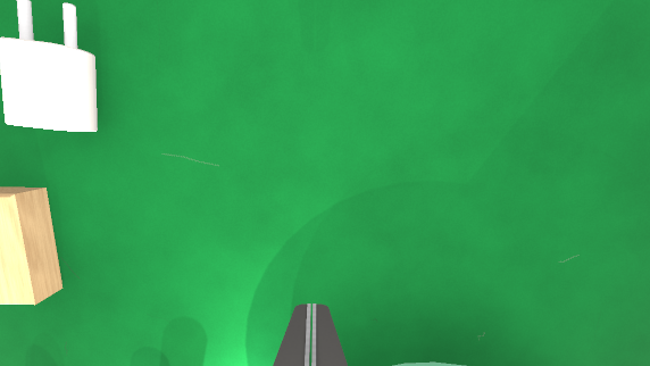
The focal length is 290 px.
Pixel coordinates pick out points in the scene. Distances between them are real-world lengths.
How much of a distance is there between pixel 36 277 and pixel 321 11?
0.615ft

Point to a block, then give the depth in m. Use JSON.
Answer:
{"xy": [5, 244], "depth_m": 0.131}

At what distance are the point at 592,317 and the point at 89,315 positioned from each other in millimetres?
280

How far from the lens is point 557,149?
5.94 inches

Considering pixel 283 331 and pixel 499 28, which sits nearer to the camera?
pixel 499 28

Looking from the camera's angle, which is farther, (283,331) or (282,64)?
(283,331)

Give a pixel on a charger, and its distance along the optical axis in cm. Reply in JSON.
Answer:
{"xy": [48, 77], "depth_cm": 11.7}

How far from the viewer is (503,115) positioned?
147 millimetres

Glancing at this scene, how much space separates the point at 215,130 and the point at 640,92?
0.671ft

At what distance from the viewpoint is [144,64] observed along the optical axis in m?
0.138

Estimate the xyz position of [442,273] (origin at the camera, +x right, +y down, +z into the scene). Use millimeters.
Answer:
(63, 49, 160)

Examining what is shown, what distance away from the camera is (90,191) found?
0.147m

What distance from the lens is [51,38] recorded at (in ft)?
0.441

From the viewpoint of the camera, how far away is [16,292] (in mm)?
135

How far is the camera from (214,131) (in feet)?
0.472

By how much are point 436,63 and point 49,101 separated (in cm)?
16.9

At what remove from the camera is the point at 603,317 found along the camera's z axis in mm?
167

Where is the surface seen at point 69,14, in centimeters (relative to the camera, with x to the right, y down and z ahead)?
(-10.7, -7.1, 12.2)
